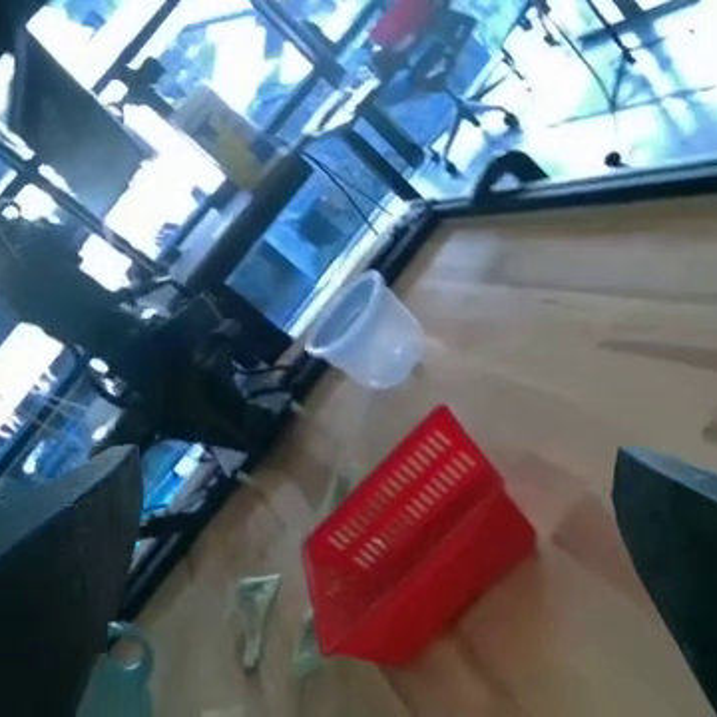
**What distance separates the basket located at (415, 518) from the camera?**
Depth: 47.2 centimetres.

